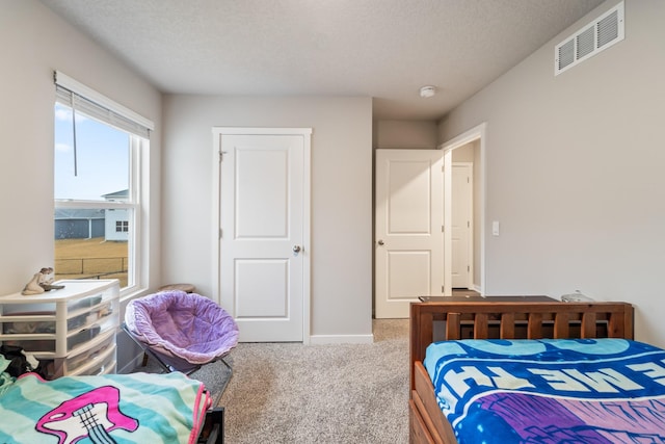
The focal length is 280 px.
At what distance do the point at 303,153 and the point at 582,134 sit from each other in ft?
6.79

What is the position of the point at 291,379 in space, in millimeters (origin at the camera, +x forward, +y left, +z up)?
(2137, 311, -1190)

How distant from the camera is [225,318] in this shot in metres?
2.27

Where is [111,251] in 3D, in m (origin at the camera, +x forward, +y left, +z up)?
(2.25, 1.77, -0.23)

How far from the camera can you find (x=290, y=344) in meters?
2.73

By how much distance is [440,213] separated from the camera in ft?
11.3

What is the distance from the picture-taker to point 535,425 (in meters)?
0.75

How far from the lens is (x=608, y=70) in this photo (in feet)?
4.88

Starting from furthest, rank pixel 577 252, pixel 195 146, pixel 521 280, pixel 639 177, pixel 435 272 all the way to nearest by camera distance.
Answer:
1. pixel 435 272
2. pixel 195 146
3. pixel 521 280
4. pixel 577 252
5. pixel 639 177

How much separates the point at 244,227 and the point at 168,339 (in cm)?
113

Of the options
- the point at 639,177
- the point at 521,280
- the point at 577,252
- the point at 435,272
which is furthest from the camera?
the point at 435,272

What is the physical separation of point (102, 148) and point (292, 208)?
1550mm

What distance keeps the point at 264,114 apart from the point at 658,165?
2.73 meters

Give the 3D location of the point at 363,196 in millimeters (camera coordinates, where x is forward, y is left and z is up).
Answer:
(2785, -303, 257)

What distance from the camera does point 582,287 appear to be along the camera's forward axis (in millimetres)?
1650

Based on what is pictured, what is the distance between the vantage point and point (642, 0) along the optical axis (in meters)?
1.33

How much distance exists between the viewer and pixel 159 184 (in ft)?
8.86

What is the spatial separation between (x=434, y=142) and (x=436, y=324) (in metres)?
2.74

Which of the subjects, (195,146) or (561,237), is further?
(195,146)

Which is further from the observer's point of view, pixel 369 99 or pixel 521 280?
pixel 369 99

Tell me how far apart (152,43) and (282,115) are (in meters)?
1.14

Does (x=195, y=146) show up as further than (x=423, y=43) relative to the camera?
Yes

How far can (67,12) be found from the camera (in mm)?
1636
